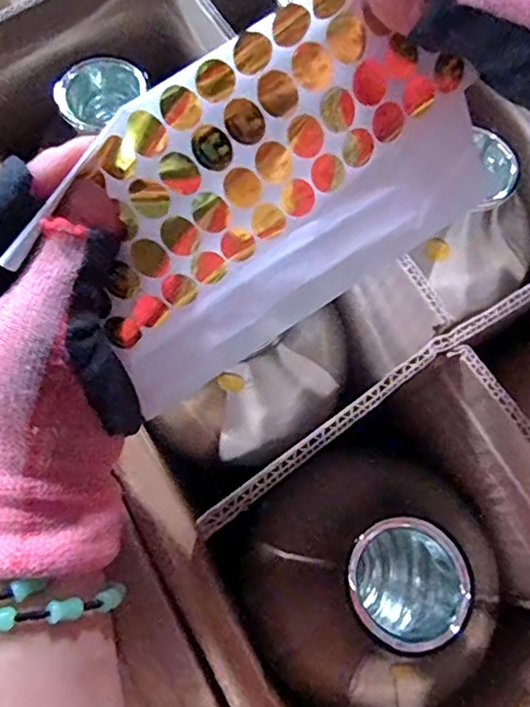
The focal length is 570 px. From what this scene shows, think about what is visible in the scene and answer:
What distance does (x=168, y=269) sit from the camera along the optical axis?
194 mm

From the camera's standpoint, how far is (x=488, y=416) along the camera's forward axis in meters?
0.260

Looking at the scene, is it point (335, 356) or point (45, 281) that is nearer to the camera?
point (45, 281)

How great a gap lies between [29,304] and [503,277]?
0.285 meters

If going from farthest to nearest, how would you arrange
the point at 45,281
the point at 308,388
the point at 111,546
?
the point at 308,388
the point at 111,546
the point at 45,281

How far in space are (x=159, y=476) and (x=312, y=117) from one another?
17.5cm

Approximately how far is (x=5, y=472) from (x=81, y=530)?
0.099 ft

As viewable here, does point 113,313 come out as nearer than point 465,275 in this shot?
Yes

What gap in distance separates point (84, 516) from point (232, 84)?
14.3cm

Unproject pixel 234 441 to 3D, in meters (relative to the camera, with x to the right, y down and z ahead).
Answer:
(-0.017, 0.050, 0.328)

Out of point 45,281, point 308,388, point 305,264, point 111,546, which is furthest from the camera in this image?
point 308,388

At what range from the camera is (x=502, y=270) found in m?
0.346

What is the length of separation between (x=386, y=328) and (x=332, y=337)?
1.66 inches

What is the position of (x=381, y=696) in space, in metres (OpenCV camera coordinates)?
(0.055, 0.161, 0.276)

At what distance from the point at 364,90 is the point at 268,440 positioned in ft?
0.672

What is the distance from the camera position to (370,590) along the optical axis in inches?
9.23

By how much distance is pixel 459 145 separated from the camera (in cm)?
20.8

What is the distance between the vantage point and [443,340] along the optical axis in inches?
10.13

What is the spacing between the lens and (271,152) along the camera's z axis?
0.179 metres

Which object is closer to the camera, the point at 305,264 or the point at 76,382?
the point at 76,382

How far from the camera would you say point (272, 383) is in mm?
310

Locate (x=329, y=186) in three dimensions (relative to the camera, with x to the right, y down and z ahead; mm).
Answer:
(22, -58, 193)

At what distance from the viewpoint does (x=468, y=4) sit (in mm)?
149
